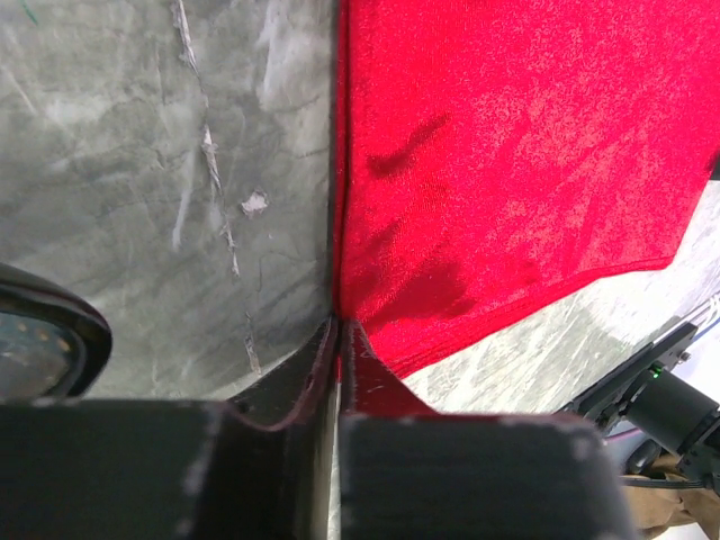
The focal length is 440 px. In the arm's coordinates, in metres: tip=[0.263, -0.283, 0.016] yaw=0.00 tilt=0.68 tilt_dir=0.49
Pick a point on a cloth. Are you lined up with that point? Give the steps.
Cloth: pixel (529, 143)
Spot straight below the gripper: (337, 321)
Error right in the image: about 0.082 m
Error up in the image: about 0.048 m
Image right, in the arm's axes = (cos(yaw), sin(yaw)) = (cos(0.00), sin(0.00)) = (1.000, 0.000)
Image up, in the arm's axes = (-sin(yaw), cos(yaw)) = (0.000, 1.000)
Move = error right * image right + error up * image up = 0.082 * (1.000, 0.000) + 0.048 * (0.000, 1.000) = (0.082, 0.048) m
New position = tip + move = (0.263, -0.283) + (0.082, 0.048) = (0.345, -0.235) m
Length of the move = sqrt(0.082^2 + 0.048^2) = 0.095 m
Lined up (within 0.02 m)? 0.095 >= 0.02, so no
